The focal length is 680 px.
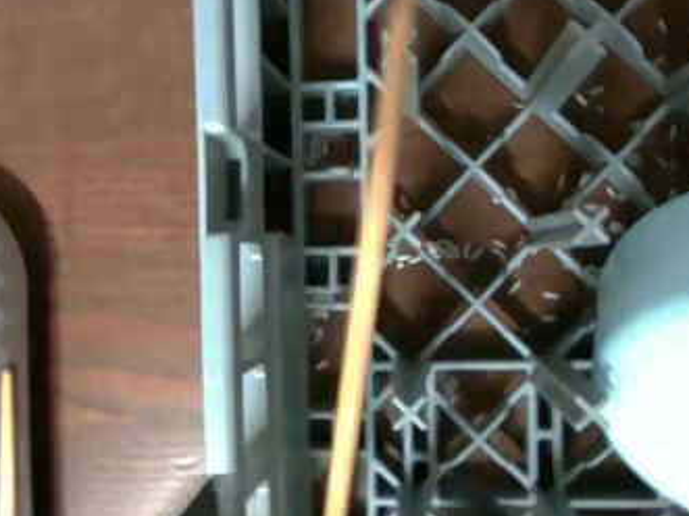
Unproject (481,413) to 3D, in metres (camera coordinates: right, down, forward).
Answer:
(0.056, 0.064, 0.275)

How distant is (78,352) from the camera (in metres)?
0.304

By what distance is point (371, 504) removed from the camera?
10.67 inches

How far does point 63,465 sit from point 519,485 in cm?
20.2

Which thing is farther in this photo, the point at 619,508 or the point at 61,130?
the point at 61,130

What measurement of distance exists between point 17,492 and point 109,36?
0.210 m

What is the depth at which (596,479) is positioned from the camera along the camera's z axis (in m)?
0.266

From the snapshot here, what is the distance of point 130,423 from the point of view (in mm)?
301

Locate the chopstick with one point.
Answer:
(365, 284)

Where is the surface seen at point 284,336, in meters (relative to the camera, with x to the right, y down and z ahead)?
(-0.022, 0.028, 0.244)

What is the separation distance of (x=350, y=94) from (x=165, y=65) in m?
0.086

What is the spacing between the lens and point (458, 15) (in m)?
0.272

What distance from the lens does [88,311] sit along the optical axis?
11.95 inches

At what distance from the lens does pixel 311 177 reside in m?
0.279

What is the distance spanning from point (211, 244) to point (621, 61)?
187 millimetres

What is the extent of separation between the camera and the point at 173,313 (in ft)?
0.983
